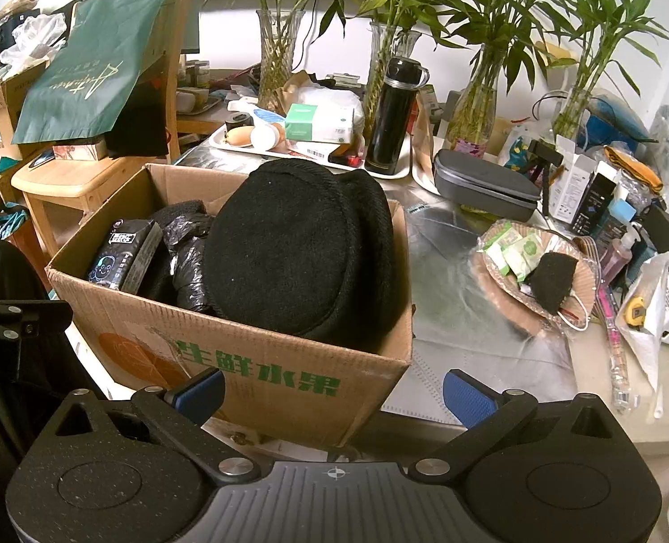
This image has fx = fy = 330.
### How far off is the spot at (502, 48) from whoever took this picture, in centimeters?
53.0cm

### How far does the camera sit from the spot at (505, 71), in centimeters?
65.7cm

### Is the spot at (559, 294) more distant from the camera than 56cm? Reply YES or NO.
NO

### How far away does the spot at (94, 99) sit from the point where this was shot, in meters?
0.581m

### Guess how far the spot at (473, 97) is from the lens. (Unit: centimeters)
63.8cm

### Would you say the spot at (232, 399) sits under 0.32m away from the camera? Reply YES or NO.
YES

